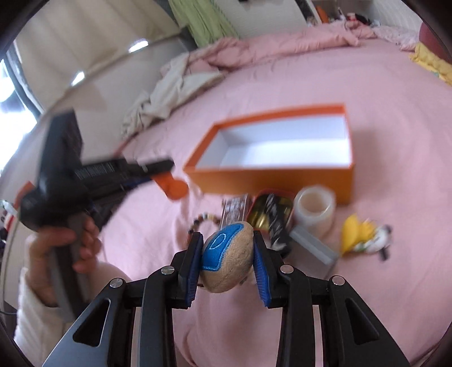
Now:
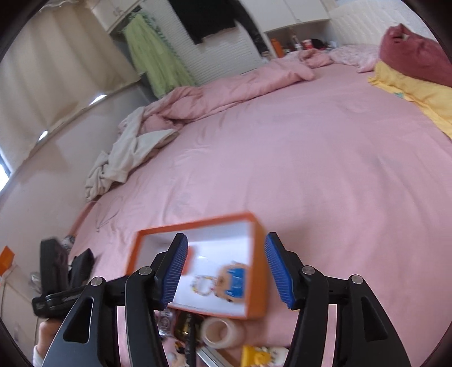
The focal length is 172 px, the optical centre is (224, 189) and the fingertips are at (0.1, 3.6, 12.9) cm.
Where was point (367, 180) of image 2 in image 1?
[414, 113]
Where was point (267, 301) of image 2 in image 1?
[350, 191]
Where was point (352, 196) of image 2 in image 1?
[404, 118]
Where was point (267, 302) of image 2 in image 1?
[350, 193]
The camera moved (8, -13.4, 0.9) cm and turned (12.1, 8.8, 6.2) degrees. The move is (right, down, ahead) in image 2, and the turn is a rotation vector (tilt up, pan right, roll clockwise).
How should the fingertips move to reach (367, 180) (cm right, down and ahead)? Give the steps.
Match in image 1: (414, 113)
Lens distortion: too large to triangulate
Estimated depth ≈ 22.0 cm
Right of the camera ≈ 24.8 cm
Down from the camera ≈ -1.6 cm
Offset = (right, down, depth) − fingertips = (24.8, -1.6, 22.0) − (0.1, 3.6, 12.9) = (24.7, -5.2, 9.1) cm
Is that point where the fingertips would close? no
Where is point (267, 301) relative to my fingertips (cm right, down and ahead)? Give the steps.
Match in image 1: (350, 191)
Lens distortion: too large to triangulate
Estimated depth ≈ 18.9 cm
Right of the camera ≈ 5.8 cm
Down from the camera ≈ 14.8 cm
Offset = (right, down, depth) − fingertips = (5.8, 14.8, 18.9) − (0.1, 3.6, 12.9) = (5.7, 11.2, 6.0) cm
Is that point where the fingertips would close? no
